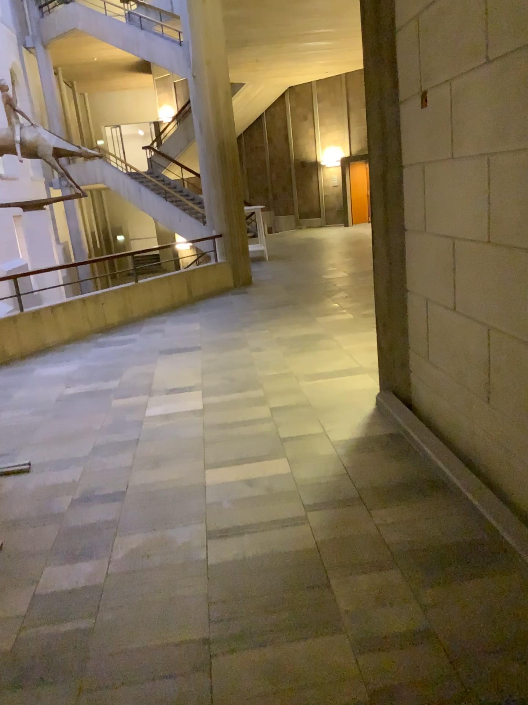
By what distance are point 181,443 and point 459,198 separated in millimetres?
2285

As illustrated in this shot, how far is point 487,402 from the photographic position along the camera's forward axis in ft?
9.68

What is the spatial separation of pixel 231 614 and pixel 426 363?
6.85ft

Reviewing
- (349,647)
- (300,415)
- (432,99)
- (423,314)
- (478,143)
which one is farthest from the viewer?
(300,415)

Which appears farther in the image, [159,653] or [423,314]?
[423,314]

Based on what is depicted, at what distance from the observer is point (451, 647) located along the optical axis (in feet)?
6.58

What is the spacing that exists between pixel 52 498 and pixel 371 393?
240 cm

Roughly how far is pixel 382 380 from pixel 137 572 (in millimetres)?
2417

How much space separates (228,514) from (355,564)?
0.75 meters

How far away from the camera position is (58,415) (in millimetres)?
4668

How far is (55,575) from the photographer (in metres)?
2.62

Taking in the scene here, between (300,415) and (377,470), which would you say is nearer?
(377,470)

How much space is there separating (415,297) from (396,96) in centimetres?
126

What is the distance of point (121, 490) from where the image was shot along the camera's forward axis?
334 centimetres

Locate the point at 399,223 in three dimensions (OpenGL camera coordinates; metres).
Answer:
(0.90, 0.81, -3.89)

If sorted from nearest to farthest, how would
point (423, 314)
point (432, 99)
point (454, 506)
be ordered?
point (454, 506), point (432, 99), point (423, 314)

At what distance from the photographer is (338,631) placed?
213 centimetres

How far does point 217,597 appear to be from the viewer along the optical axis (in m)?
2.38

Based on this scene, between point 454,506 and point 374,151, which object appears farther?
point 374,151

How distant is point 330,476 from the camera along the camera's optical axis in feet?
10.7

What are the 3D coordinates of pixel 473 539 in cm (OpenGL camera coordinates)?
(93, -86, -257)

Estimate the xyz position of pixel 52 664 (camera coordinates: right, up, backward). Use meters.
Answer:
(-0.76, -1.15, -2.12)

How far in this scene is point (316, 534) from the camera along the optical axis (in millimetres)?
2730
